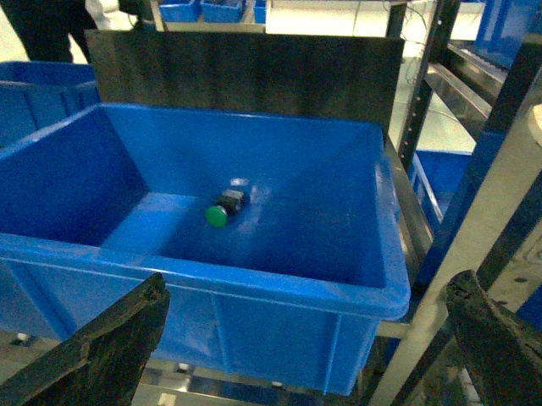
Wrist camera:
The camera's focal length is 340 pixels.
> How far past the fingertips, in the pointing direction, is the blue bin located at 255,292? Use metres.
0.101m
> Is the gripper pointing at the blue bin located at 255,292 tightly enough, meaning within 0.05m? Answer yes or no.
No
